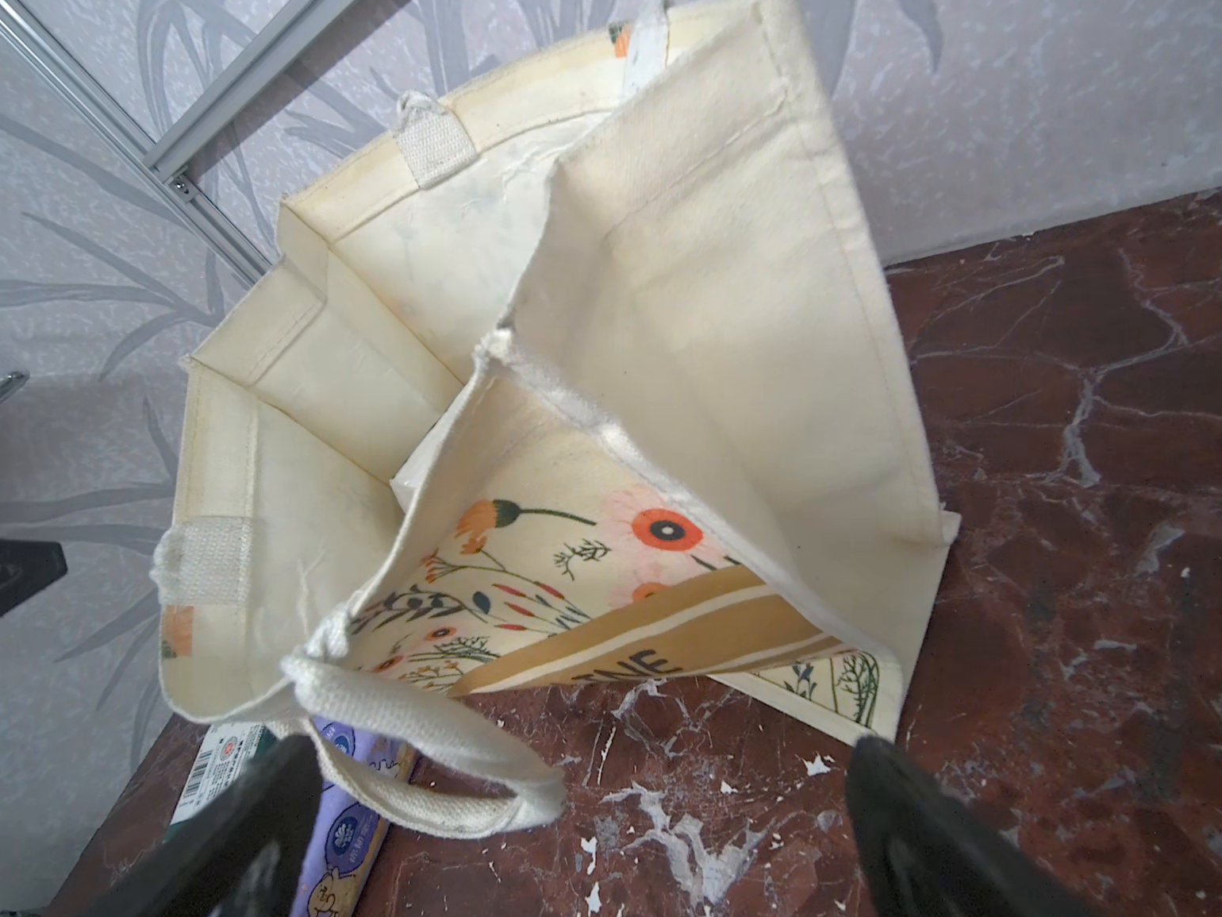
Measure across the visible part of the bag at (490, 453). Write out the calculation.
True size ≈ 31.2 cm
Endpoints: (156, 555), (897, 329)
Size in the image = √((897 - 156)² + (555 - 329)²) = 775 px
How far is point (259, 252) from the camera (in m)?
0.788
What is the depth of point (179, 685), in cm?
20.6
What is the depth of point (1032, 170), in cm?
42.4
